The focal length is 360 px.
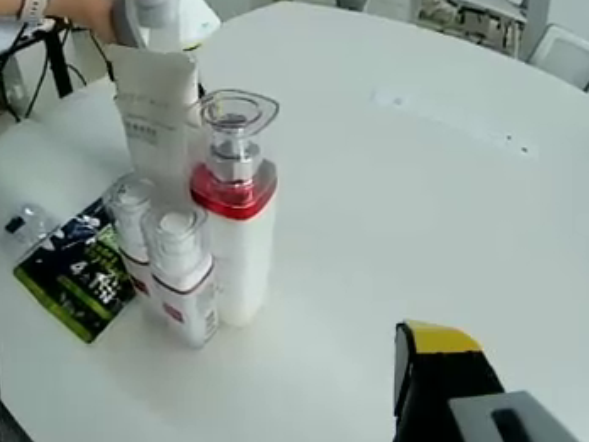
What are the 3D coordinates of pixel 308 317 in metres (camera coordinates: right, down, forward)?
(0.013, 0.072, 0.262)

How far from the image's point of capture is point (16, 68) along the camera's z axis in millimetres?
1353

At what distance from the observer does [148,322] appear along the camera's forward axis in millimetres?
240

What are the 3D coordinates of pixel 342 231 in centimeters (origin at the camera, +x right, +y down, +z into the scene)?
(4.4, 1.0, 32.6)

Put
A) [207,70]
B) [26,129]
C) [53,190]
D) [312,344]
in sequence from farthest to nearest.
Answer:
[207,70] > [26,129] > [53,190] > [312,344]

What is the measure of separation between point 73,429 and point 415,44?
0.914 metres

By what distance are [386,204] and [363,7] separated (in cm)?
170.2

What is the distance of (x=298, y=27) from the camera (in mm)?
771

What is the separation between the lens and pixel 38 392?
182 mm

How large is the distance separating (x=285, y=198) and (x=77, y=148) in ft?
0.876

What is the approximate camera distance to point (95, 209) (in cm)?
30.8

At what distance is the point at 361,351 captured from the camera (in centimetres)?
24.6

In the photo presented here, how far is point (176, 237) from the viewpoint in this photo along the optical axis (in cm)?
15.7

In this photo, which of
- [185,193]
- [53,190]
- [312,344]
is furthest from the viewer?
[53,190]

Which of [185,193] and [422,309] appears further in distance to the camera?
[422,309]

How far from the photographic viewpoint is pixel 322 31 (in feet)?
2.505

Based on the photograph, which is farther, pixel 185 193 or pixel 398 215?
pixel 398 215

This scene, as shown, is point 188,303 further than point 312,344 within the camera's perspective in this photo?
No

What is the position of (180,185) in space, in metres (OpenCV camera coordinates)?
(-0.059, -0.018, 0.176)

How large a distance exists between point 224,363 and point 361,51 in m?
0.658

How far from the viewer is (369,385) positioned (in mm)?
228

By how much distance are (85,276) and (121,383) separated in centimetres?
10.0

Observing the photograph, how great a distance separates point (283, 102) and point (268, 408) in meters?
0.402
